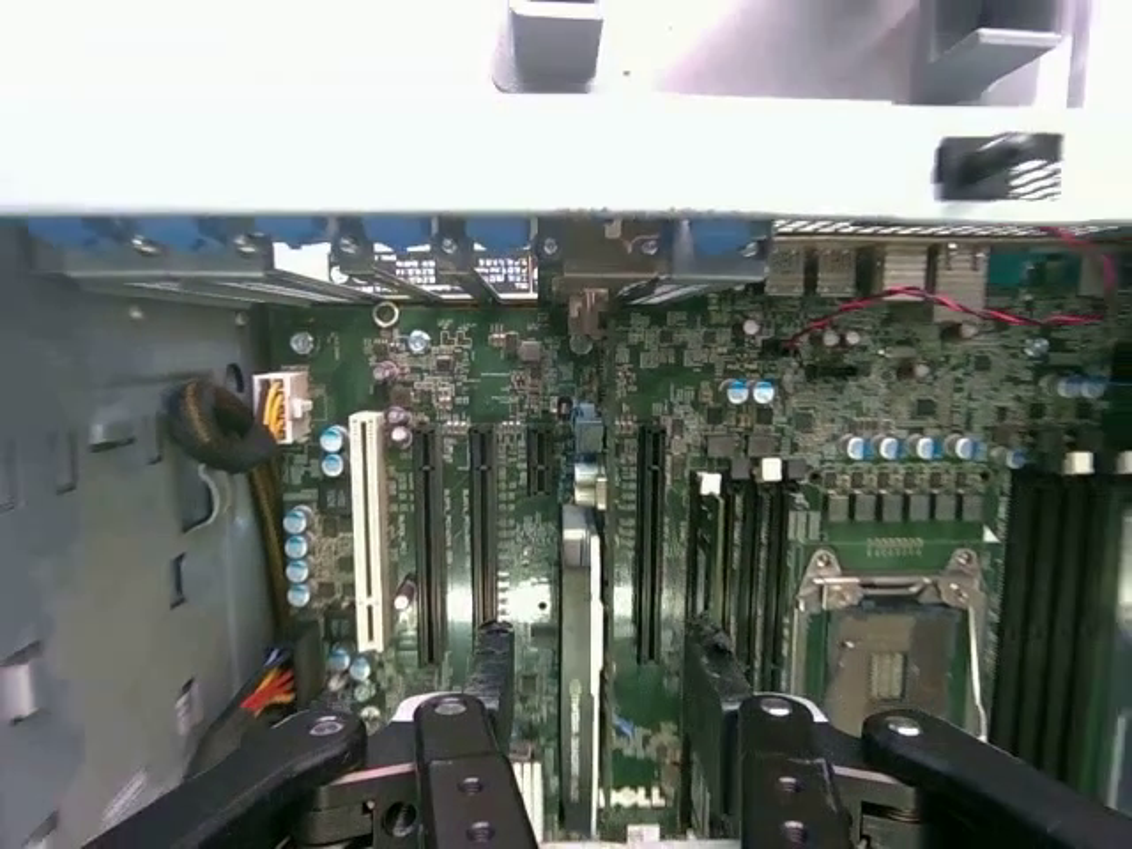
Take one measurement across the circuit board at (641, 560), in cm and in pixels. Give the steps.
True size ≈ 26.9 cm
Opposite edges: (304, 584), (1007, 534)
Size in the image = sqrt((1007 - 304)^2 + (584 - 534)^2) = 705 px
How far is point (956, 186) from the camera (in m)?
0.103
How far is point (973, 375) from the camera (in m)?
0.259
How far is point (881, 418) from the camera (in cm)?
26.0
